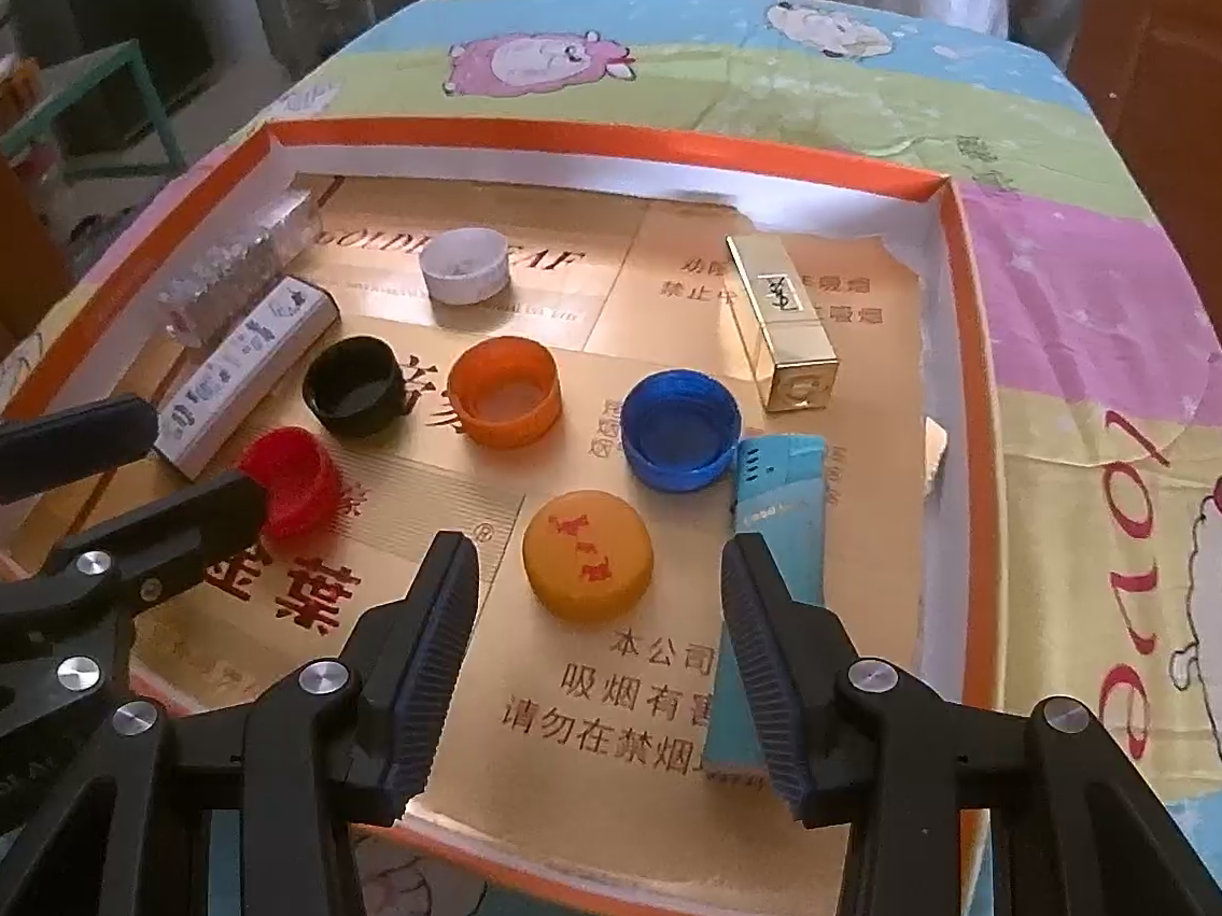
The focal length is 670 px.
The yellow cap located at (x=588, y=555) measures 2.9 cm across.
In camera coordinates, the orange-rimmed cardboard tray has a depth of 16.5 cm.
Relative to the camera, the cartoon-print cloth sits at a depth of 20.0 cm.
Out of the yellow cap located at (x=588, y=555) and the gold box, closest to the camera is the yellow cap.
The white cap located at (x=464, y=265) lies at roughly 21.4 cm from the camera.
